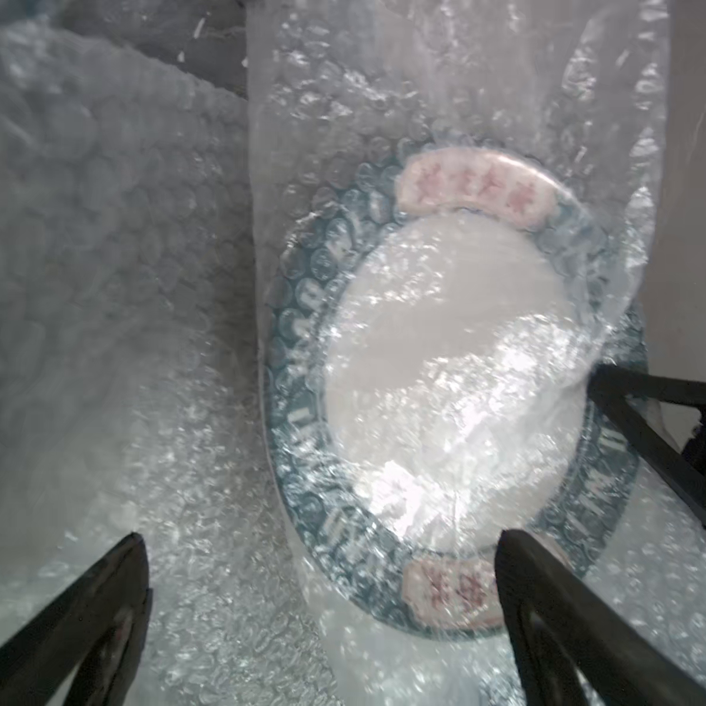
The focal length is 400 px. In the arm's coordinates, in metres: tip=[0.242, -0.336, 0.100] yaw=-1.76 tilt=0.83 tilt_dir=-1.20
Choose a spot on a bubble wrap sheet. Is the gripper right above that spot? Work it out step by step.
Bubble wrap sheet: pixel (475, 207)
Spot straight below the gripper: (191, 475)
Gap right in the image ≈ 0.094 m
Gap up in the image ≈ 0.098 m
Image right, in the arm's axes = (cos(yaw), sin(yaw)) = (cos(-1.76), sin(-1.76)) = (-0.188, -0.982)
Image up, in the arm's axes = (-sin(yaw), cos(yaw)) = (0.982, -0.188)
Move = gap right · image right + gap up · image up = 0.094 · (-0.188, -0.982) + 0.098 · (0.982, -0.188) = (0.079, -0.111) m
New position = tip + move = (0.242, -0.336) + (0.079, -0.111) = (0.321, -0.447) m
Distance to move = √(0.079² + (-0.111)²) = 0.136 m
Lined up (within 0.02 m)? 0.136 ≥ 0.02, so no
